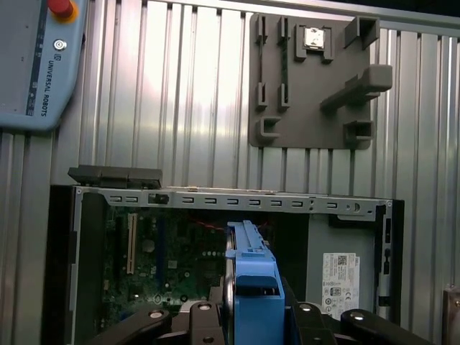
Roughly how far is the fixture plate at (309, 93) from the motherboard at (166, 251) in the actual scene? 34.0 cm
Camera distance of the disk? 12.1 cm
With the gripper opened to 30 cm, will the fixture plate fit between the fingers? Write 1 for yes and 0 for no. 1
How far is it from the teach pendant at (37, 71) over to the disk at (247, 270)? 43.7 cm
